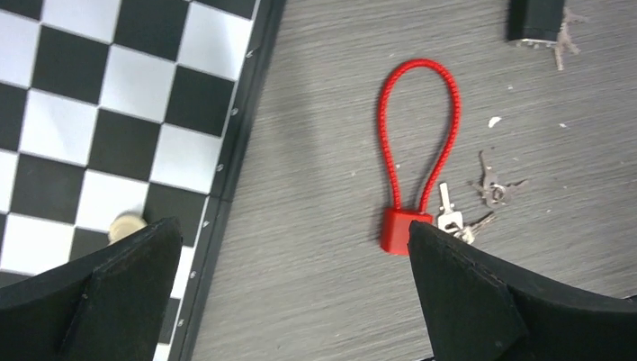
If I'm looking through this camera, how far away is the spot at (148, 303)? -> 11.3 centimeters.
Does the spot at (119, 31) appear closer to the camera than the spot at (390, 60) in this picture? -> Yes.
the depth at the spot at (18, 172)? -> 20.9 centimeters.
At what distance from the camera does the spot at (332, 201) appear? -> 28.2 centimeters.
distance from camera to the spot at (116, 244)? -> 10.8 centimeters.
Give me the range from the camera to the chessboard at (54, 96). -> 20.6 centimeters.
